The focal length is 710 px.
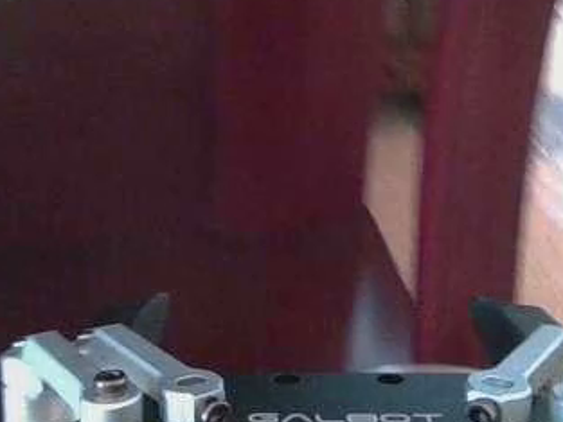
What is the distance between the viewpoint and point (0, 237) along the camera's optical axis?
0.708 meters

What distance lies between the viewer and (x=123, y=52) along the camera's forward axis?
64.6cm

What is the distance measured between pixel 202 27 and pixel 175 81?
60 millimetres

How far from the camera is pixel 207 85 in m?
0.687

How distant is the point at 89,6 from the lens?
613 millimetres

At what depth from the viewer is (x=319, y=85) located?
2.350 ft

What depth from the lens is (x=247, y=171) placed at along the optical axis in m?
0.747

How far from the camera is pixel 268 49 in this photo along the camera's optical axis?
0.682 m

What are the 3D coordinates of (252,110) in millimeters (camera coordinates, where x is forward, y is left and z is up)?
(713, 29, 103)

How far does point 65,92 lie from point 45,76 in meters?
0.024

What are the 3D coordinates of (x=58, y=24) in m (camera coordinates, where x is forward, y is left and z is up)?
(0.615, 0.198, 0.167)

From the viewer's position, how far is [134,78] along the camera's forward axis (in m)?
0.663

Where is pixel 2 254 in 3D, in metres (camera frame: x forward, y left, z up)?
(0.714, 0.280, -0.043)

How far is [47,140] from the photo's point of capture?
26.43 inches
